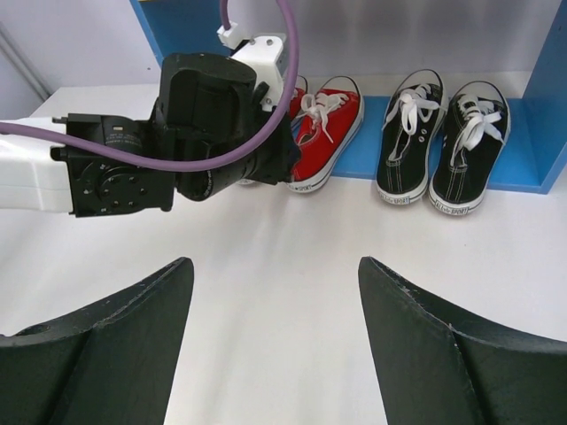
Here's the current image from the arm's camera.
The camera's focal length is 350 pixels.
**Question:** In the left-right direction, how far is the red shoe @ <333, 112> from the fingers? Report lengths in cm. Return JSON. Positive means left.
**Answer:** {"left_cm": -8.1}

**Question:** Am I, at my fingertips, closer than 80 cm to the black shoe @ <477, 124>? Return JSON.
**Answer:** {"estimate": true}

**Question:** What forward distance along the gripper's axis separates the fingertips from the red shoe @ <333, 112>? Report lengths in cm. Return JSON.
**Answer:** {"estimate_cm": 37.5}

